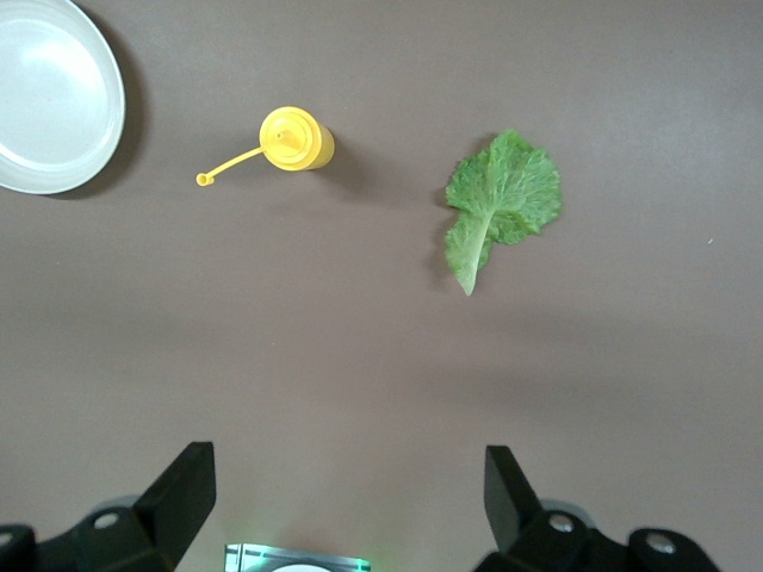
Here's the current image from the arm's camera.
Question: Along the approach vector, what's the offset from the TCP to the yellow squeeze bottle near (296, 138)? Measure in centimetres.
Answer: approx. 19.9 cm

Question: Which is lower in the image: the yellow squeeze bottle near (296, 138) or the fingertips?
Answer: the fingertips

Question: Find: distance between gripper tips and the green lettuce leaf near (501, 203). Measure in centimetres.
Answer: approx. 38.0 cm

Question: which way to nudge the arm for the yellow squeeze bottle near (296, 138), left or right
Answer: left

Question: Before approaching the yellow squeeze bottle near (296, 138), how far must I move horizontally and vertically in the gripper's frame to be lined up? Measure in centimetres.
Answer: 5.3 cm to the left / 15.0 cm up

